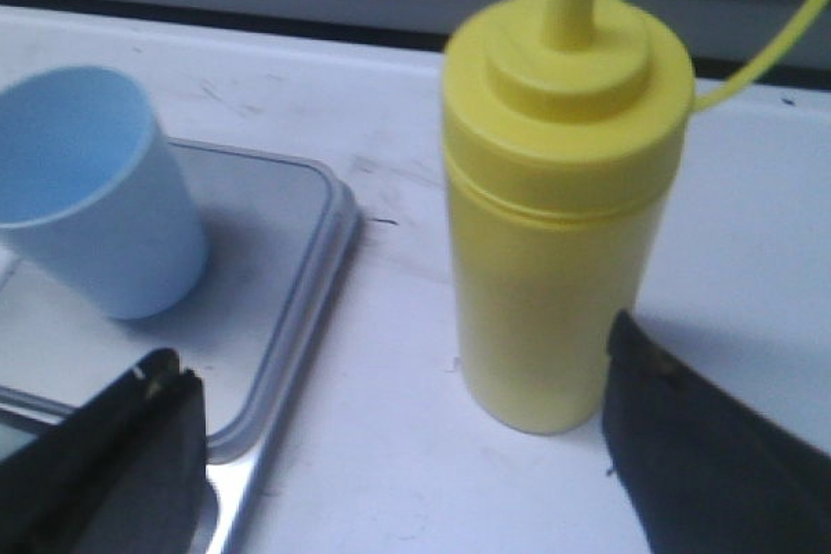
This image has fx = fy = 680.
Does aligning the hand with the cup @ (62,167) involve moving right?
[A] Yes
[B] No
B
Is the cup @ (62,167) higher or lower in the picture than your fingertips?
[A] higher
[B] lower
A
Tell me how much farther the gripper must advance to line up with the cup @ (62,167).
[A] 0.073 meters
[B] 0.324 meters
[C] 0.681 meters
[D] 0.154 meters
D
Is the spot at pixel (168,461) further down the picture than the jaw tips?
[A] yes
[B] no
A
